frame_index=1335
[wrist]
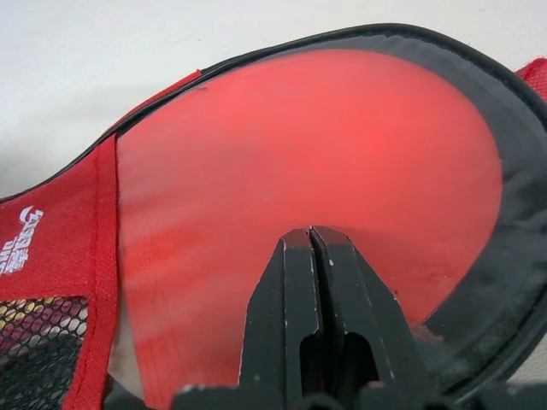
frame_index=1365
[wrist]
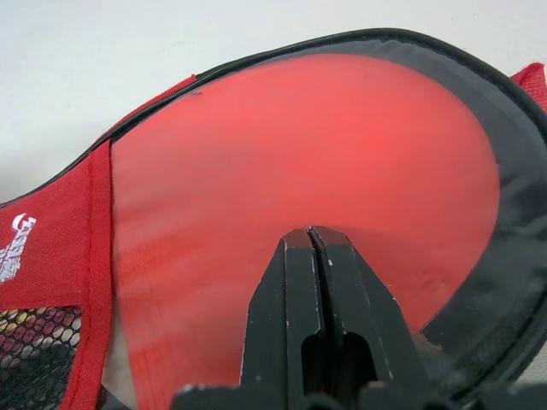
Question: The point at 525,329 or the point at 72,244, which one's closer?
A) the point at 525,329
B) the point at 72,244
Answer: A) the point at 525,329

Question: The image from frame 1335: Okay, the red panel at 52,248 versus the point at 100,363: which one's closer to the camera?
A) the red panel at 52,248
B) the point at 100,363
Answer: B) the point at 100,363

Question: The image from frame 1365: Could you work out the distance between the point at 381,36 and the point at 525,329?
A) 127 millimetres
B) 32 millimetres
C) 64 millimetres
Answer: A) 127 millimetres

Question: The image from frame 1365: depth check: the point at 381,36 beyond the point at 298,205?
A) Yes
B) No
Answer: A) Yes

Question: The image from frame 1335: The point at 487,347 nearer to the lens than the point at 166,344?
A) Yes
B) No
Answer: A) Yes

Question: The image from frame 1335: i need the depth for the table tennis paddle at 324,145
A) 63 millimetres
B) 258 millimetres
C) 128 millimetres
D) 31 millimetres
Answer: C) 128 millimetres

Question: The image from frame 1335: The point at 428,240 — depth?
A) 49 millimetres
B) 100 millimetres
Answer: B) 100 millimetres

